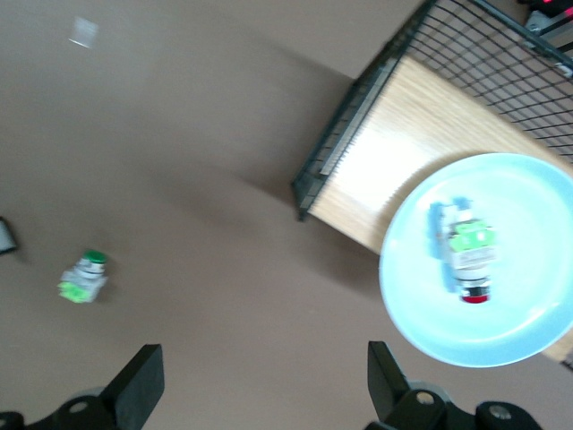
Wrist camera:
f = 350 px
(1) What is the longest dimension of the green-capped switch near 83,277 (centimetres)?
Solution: around 7.0 cm
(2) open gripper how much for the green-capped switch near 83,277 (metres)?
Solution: around 0.045 m
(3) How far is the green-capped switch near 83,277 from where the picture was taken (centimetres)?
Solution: around 44.5 cm
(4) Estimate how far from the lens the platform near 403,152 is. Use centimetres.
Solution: around 28.8 cm
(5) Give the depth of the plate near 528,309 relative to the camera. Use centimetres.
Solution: around 31.0 cm
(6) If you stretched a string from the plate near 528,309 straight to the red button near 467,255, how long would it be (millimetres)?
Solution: around 99 mm
